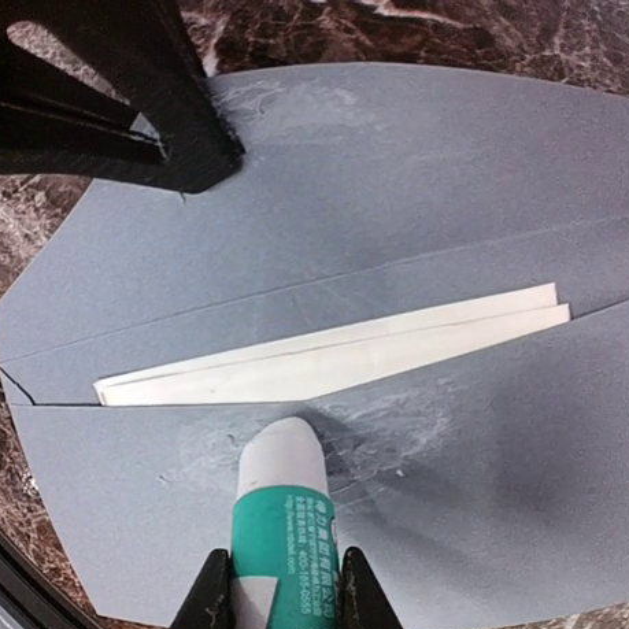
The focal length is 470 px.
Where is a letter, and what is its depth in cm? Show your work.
Position in the image: (339, 361)
Edge pixels: (327, 329), (340, 389)
Size in the image = √((340 - 327)² + (389 - 329)²) = 61 px
Physical size ≈ 1.5 cm
Depth = focal length × physical size / size in the image = 470 × 1.5 / 61 = 11.6 cm
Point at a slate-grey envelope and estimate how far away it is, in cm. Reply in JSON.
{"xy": [406, 178], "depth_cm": 10.0}
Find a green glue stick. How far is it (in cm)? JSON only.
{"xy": [282, 528], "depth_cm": 8.6}
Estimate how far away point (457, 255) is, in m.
0.100
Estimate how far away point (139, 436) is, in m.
0.134
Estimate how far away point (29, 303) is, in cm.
14.0
